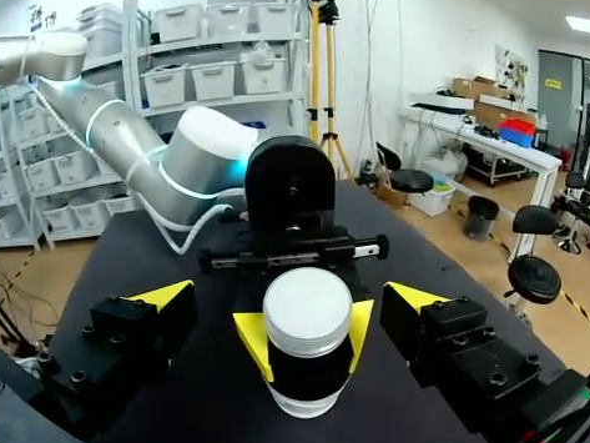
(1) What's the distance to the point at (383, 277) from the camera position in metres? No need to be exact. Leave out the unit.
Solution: 0.40
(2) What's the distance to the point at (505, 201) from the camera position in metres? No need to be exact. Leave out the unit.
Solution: 2.14
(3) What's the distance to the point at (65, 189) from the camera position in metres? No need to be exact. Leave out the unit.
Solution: 1.31
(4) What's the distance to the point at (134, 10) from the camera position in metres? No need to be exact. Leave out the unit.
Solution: 0.98
